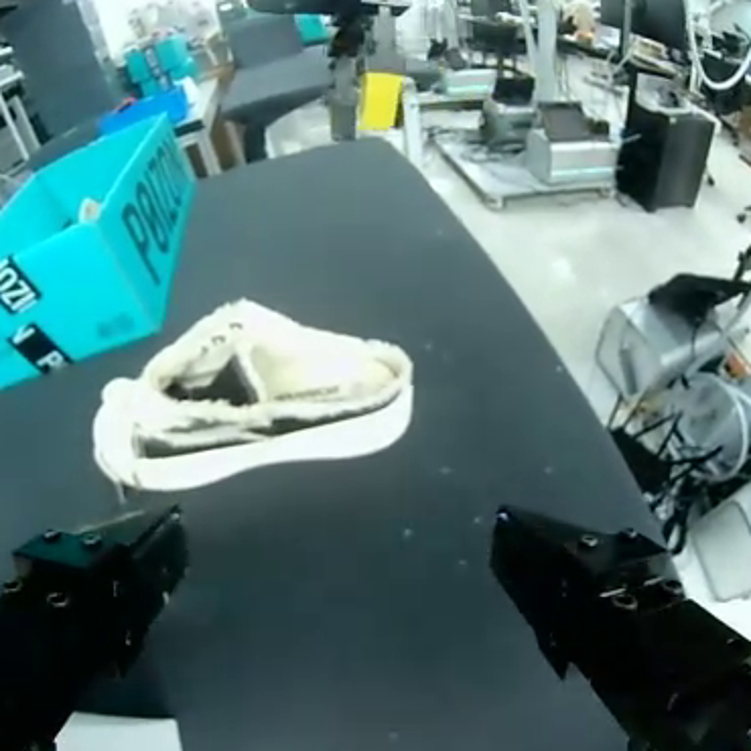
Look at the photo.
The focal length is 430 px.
Could you tell me whether the shoe near (254, 388) would fit into a gap 9.5 centimeters wide?
Answer: no
